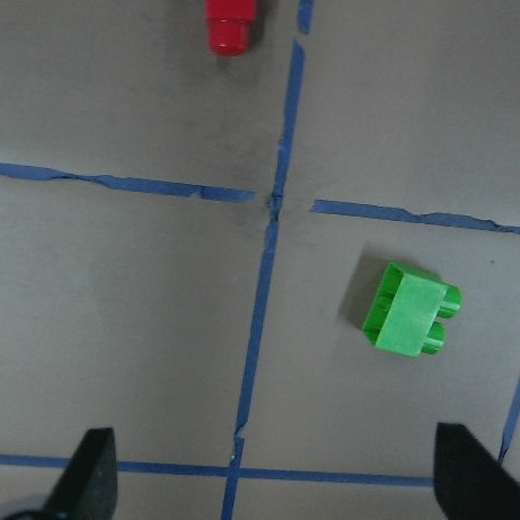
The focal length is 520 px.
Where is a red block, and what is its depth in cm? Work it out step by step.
Location: (231, 7)
Opposite edges: (206, 17), (256, 17)
Apparent size = 256 - 206 = 50 px
Actual size ≈ 3.2 cm
Distance = focal length · actual size / apparent size = 520 · 3.2 / 50 = 33.3 cm
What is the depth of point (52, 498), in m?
0.11
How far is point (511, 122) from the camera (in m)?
0.39
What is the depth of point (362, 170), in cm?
39.5
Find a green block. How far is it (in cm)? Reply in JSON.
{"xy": [411, 308], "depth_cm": 39.1}
